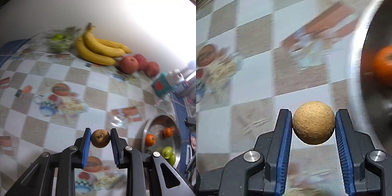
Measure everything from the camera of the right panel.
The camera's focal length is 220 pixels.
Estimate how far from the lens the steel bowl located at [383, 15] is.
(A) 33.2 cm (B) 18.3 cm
B
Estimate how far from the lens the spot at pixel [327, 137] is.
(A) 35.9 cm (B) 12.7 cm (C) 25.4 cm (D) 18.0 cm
B
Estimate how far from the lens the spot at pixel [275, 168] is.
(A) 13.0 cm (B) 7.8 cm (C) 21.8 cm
B
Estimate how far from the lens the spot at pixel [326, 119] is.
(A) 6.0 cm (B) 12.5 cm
B
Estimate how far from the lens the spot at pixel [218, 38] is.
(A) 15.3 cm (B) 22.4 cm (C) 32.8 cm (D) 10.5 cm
C
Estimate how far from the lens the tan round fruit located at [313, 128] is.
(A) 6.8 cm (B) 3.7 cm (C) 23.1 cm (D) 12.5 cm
D
